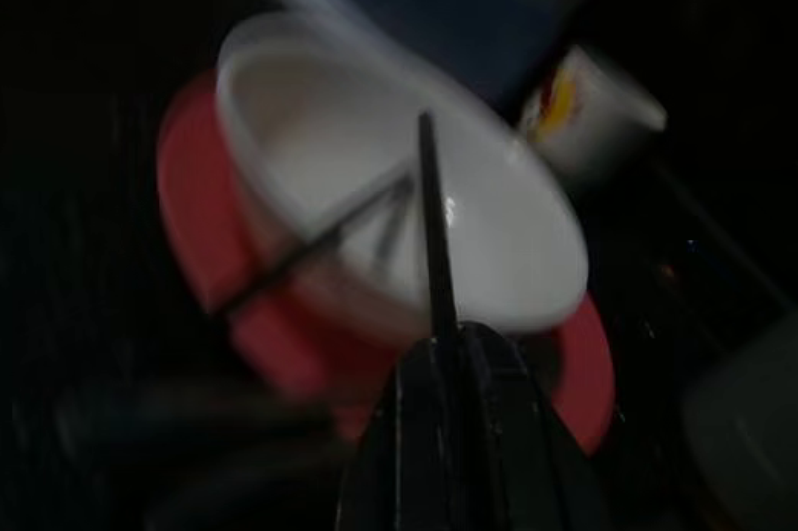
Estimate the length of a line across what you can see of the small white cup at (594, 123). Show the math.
Real size ≈ 7.5 cm
Edge pixels: (554, 73), (621, 157)
Size in pixels = √((621 − 554)² + (157 − 73)²) = 107 px
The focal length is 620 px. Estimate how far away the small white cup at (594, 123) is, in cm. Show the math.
Depth = focal length × real size ÷ size in pixels = 620 × 7.5 ÷ 107 = 43.5 cm
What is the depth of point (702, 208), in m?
0.442
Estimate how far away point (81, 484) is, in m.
0.136
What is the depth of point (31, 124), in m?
0.209
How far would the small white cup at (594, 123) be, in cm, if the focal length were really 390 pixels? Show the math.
Depth = focal length × real size ÷ size in pixels = 390 × 7.5 ÷ 107 = 27.3 cm
